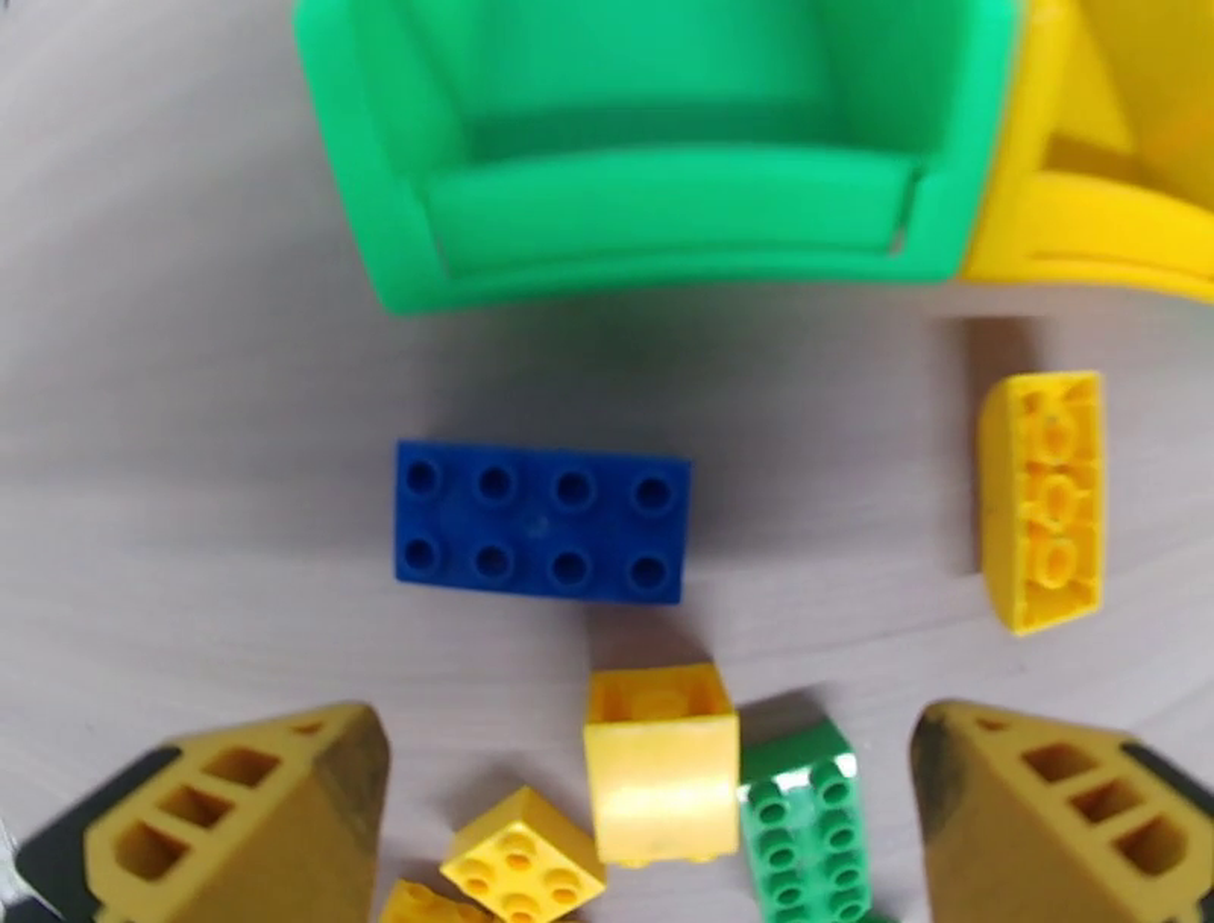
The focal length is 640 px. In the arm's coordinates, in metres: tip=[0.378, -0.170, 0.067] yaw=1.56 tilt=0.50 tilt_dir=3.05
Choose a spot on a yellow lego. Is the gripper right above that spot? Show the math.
Yellow lego: at (663, 744)
Spot straight below the gripper: (632, 645)
Gap right in the picture ≈ 0.005 m
Gap up in the picture ≈ -0.012 m
Picture right, in the arm's axes = (cos(yaw), sin(yaw)) = (cos(1.56), sin(1.56)) = (0.011, 1.000)
Picture up, in the arm's axes = (-sin(yaw), cos(yaw)) = (-1.000, 0.011)
Move = gap right * picture right + gap up * picture up = 0.005 * (0.011, 1.000) + (-0.012) * (-1.000, 0.011) = (0.012, 0.005) m
Goal = tip + move = (0.378, -0.170) + (0.012, 0.005) = (0.390, -0.165) m
Length of the move = sqrt(0.012^2 + 0.005^2) = 0.013 m
Lined up (within 0.02 m)? 0.013 < 0.02, so yes
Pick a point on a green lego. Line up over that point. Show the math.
Green lego: at (798, 793)
Spot straight below the gripper: (632, 645)
Gap right in the picture ≈ 0.040 m
Gap up in the picture ≈ -0.036 m
Picture right, in the arm's axes = (cos(yaw), sin(yaw)) = (cos(1.56), sin(1.56)) = (0.011, 1.000)
Picture up, in the arm's axes = (-sin(yaw), cos(yaw)) = (-1.000, 0.011)
Move = gap right * picture right + gap up * picture up = 0.040 * (0.011, 1.000) + (-0.036) * (-1.000, 0.011) = (0.036, 0.040) m
Goal = tip + move = (0.378, -0.170) + (0.036, 0.040) = (0.414, -0.130) m
Length of the move = sqrt(0.036^2 + 0.040^2) = 0.054 m
Lined up already (within 0.02 m)? 0.054 >= 0.02, so no
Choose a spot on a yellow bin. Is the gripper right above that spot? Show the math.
Yellow bin: at (1102, 184)
Spot straight below the gripper: (632, 645)
Gap right in the picture ≈ 0.103 m
Gap up in the picture ≈ 0.107 m
Picture right, in the arm's axes = (cos(yaw), sin(yaw)) = (cos(1.56), sin(1.56)) = (0.011, 1.000)
Picture up, in the arm's axes = (-sin(yaw), cos(yaw)) = (-1.000, 0.011)
Move = gap right * picture right + gap up * picture up = 0.103 * (0.011, 1.000) + 0.107 * (-1.000, 0.011) = (-0.106, 0.104) m
Goal = tip + move = (0.378, -0.170) + (-0.106, 0.104) = (0.272, -0.066) m
Length of the move = sqrt((-0.106)^2 + 0.104^2) = 0.148 m
Lined up (within 0.02 m)? 0.148 >= 0.02, so no
